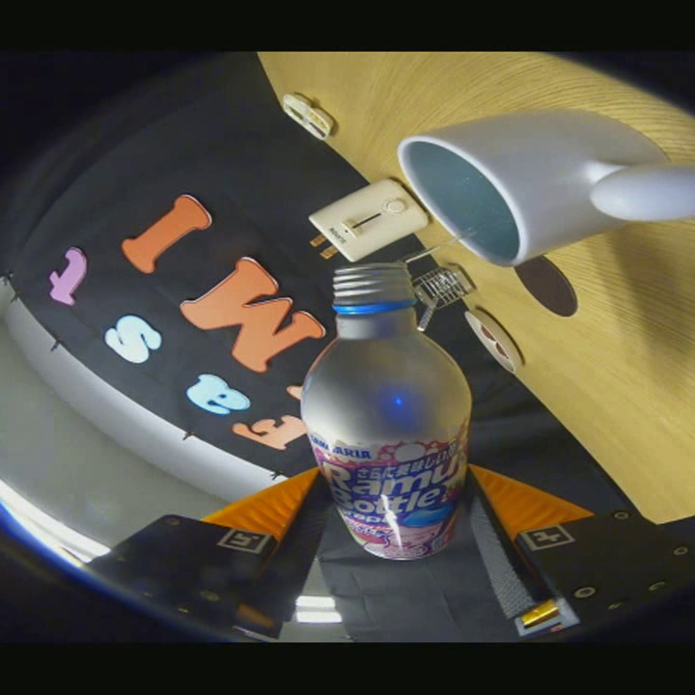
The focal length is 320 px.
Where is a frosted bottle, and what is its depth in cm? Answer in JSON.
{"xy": [386, 405], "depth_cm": 9.9}
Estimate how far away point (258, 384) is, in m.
1.099
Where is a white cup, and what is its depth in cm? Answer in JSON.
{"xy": [523, 183], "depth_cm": 7.4}
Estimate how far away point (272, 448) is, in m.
1.434
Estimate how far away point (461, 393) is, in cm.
11.3
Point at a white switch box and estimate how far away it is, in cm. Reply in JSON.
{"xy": [367, 220], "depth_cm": 44.3}
